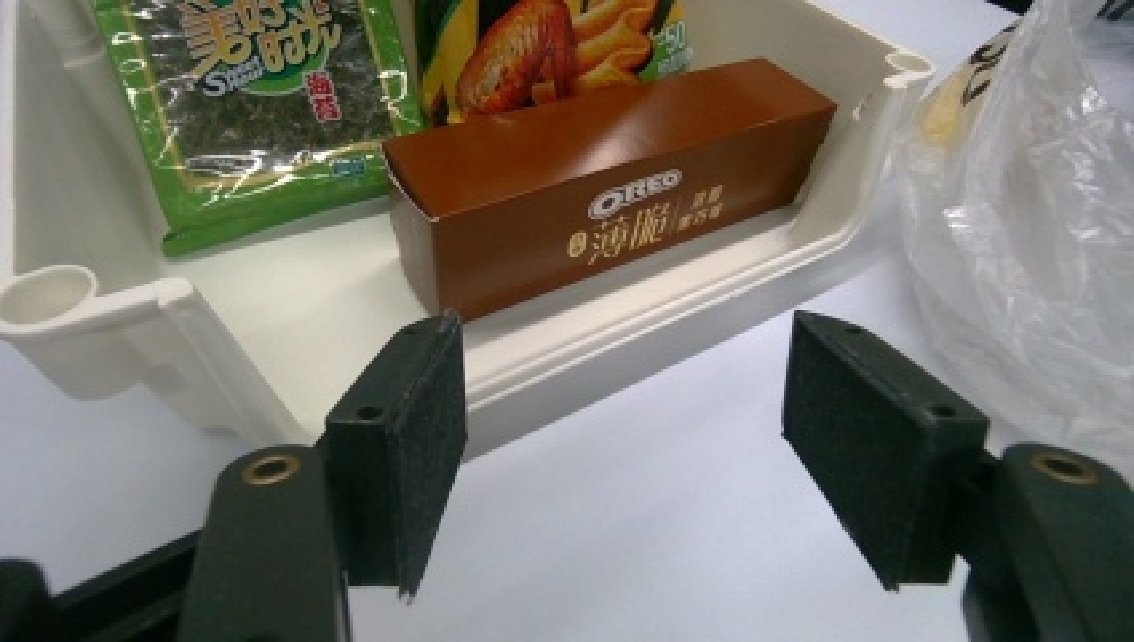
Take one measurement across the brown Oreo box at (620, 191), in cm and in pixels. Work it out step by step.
True span: about 6.5 cm
Edges: (593, 95), (639, 254)
Apparent span = sqrt((639 - 593)^2 + (254 - 95)^2) = 166 px
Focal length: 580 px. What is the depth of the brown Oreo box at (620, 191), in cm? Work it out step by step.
Distance = focal length * true span / apparent span = 580 * 6.5 / 166 = 22.7 cm
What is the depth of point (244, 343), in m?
0.206
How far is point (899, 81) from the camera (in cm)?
20.9
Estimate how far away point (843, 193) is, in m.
0.235
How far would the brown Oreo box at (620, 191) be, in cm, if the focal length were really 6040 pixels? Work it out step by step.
Distance = focal length * true span / apparent span = 6040 * 6.5 / 166 = 236.5 cm
